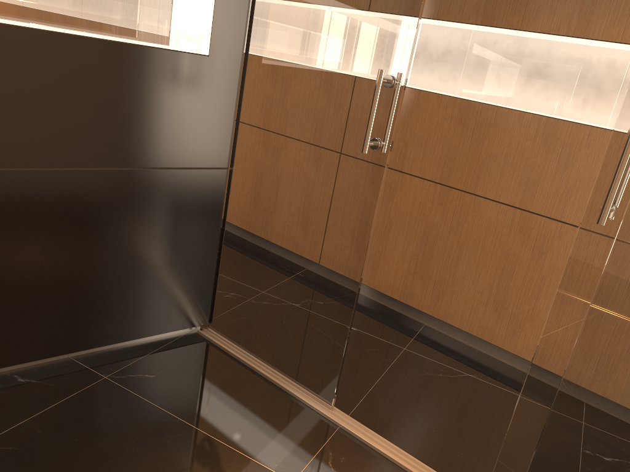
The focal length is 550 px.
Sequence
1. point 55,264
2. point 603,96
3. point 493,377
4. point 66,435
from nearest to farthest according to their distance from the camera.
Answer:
point 66,435 → point 55,264 → point 603,96 → point 493,377

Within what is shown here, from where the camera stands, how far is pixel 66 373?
246 centimetres

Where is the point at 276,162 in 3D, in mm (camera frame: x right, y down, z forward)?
(-176, -337, 2504)

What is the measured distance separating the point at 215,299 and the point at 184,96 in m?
1.08

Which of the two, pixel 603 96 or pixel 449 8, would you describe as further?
pixel 449 8

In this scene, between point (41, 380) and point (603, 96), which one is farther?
point (603, 96)

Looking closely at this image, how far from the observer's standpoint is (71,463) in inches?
77.9

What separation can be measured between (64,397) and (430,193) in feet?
7.47

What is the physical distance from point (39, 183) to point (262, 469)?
1426 mm

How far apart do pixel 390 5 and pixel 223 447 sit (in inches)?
72.5

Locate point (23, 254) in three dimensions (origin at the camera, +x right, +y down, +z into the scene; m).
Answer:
(-1.18, 0.08, 2.22)

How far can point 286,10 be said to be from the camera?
7.69 feet

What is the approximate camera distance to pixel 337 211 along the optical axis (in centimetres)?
233

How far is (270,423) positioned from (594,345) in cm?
135

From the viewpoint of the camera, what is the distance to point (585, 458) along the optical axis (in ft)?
5.95

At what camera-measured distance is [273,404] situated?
2512mm

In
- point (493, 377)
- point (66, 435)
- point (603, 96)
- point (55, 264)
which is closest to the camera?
point (66, 435)

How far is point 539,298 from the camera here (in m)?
3.06

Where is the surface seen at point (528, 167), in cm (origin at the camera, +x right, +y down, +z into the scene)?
(117, -38, 299)

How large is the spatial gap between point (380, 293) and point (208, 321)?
4.29 feet

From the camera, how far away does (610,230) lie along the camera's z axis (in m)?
1.70

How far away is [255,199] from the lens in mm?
2624
